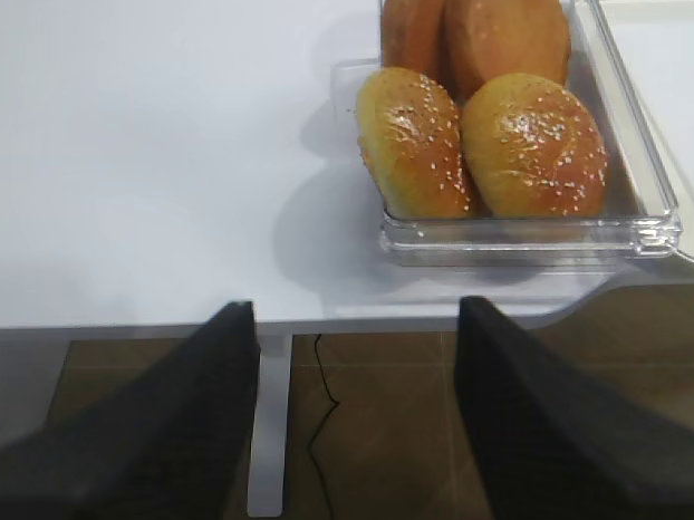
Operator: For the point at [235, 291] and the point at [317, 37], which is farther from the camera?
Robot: the point at [317, 37]
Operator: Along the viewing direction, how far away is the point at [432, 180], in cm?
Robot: about 25 cm
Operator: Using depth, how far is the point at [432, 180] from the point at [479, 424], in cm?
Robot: about 16 cm
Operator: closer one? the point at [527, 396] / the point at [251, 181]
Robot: the point at [527, 396]
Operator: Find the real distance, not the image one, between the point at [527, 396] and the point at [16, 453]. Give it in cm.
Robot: about 7 cm
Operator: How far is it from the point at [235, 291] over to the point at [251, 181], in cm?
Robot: about 8 cm
